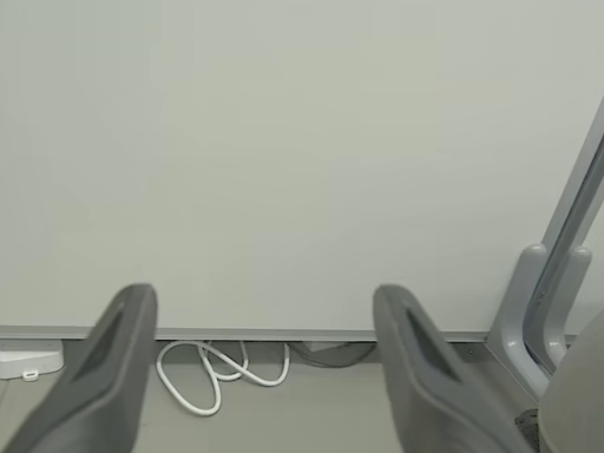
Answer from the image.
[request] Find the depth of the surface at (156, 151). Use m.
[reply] about 0.667 m
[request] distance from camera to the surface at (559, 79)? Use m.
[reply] about 0.737 m
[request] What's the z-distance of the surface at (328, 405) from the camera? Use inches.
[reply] about 32.0 in
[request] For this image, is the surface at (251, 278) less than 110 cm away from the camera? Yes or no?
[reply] yes
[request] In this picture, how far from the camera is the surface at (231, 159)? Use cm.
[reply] about 69.1 cm
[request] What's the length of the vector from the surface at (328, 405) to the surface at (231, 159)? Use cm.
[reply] about 37.7 cm
